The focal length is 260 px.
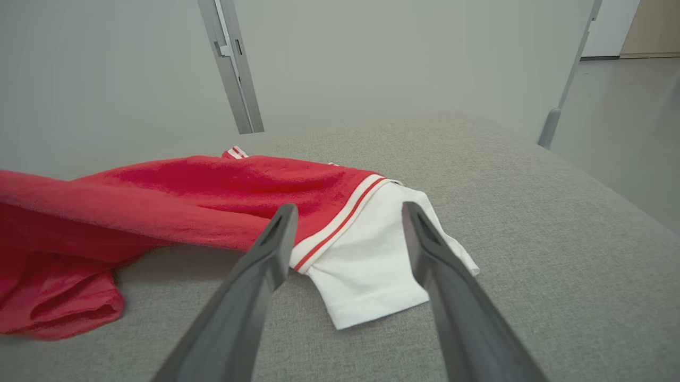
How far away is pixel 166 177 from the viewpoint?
245 mm

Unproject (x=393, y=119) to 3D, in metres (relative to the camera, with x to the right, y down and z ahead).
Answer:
(0.104, -0.136, 0.500)

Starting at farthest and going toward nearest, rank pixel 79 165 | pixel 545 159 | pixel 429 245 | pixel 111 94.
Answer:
pixel 111 94, pixel 79 165, pixel 545 159, pixel 429 245

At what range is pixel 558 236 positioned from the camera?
0.238 meters

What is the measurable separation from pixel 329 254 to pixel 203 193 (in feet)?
0.446

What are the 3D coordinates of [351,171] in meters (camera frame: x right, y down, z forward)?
(0.012, -0.018, 0.257)

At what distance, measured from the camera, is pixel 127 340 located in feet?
0.605

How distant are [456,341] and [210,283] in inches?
8.23

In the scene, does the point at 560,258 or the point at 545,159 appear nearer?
the point at 560,258

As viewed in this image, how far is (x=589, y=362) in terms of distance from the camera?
0.161 m

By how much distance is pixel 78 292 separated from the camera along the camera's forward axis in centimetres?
19.3

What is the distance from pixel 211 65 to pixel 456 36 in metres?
0.667

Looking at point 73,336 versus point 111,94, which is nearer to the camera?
point 73,336

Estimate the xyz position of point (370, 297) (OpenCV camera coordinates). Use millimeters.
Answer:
(23, 80, 194)

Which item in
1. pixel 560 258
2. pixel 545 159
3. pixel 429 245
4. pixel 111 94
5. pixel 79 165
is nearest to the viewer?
pixel 429 245

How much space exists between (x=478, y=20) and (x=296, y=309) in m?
0.842

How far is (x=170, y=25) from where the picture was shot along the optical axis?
2.040ft

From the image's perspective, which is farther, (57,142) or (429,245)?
(57,142)

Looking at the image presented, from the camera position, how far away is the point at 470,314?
0.063 metres

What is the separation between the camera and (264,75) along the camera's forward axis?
711 mm

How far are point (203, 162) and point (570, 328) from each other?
0.325 metres

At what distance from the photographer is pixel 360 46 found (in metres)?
0.695

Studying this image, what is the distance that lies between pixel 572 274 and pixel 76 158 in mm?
1160
